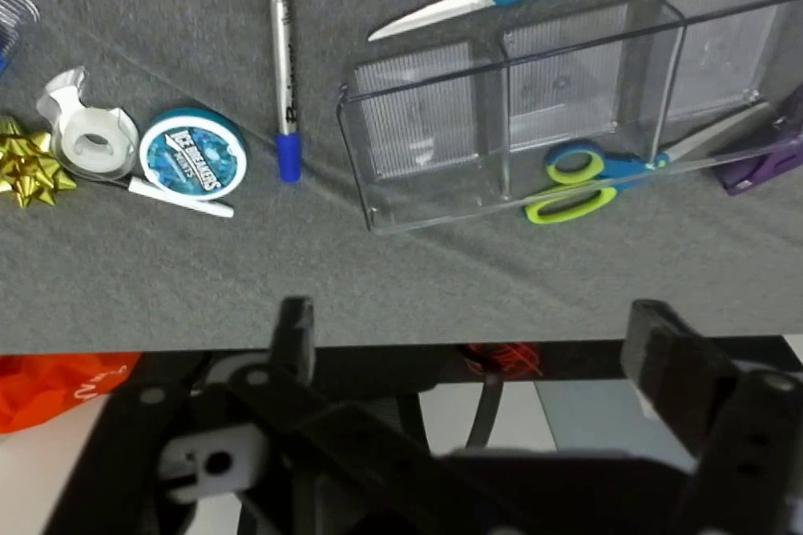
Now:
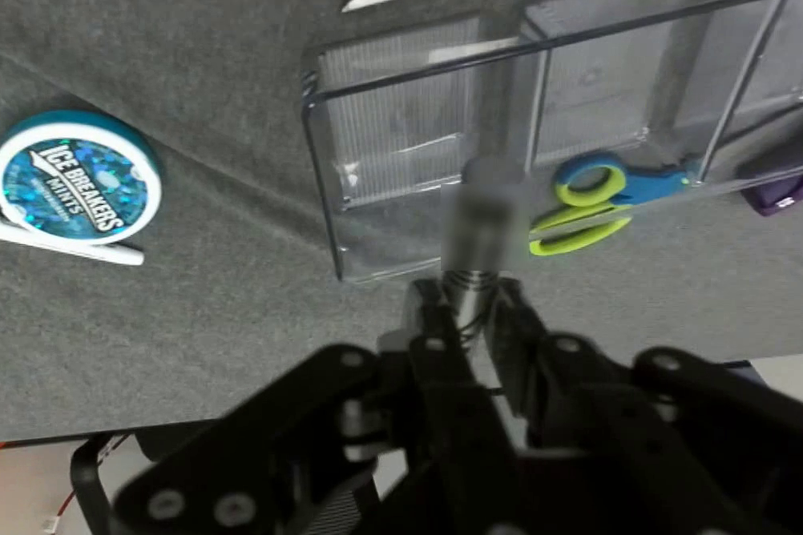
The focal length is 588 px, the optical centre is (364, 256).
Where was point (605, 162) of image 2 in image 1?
[584, 149]
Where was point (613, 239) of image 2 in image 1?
[604, 212]
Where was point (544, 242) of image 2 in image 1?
[541, 212]
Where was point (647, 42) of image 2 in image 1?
[606, 56]
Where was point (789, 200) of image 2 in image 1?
[748, 182]
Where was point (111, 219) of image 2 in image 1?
[213, 182]
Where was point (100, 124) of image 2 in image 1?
[208, 117]
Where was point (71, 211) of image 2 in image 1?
[188, 176]
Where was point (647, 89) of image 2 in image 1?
[611, 91]
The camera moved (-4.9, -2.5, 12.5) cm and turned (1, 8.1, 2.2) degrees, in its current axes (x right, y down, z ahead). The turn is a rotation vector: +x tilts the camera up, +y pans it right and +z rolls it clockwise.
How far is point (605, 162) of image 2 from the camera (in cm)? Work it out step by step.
In image 1: (584, 149)
Lens distortion: small
Without the rotation = (584, 149) rotated by (-1, -8.1, -2.2) degrees = (489, 157)
Parallax in x = 489 - 605 = -116 px
Pixels from centre = 489 - 364 = 125 px
Depth = (focal length × move right - pixels from centre × move ahead) / parallax = (588 × (-4.9) - 125 × 12.5) / (-116) = (-2881.2 - 1562.5) / (-116) = -4443.7 / (-116) = 38.3 cm
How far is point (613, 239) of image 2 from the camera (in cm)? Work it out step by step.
In image 1: (604, 212)
Lens distortion: small
Without the rotation = (604, 212) rotated by (-1, -8.1, -2.2) degrees = (510, 217)
Parallax in x = 510 - 613 = -103 px
Pixels from centre = 510 - 364 = 146 px
Depth = (focal length × move right - pixels from centre × move ahead) / parallax = (588 × (-4.9) - 146 × 12.5) / (-103) = (-2881.2 - 1825) / (-103) = -4706.2 / (-103) = 45.7 cm
